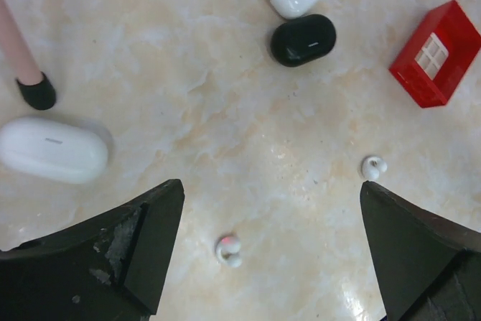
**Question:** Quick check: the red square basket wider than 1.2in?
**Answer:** yep

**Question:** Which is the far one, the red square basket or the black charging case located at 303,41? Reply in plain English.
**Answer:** Comparing the red square basket with the black charging case located at 303,41, the object at greater depth is the red square basket.

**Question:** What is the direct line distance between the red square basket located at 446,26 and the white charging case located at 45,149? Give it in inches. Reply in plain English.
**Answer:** The estimated distance from the white charging case located at 45,149 to the red square basket located at 446,26 is 16.1in.

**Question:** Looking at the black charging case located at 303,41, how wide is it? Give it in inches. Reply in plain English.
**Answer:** The true width of the black charging case located at 303,41 is 1.5in.

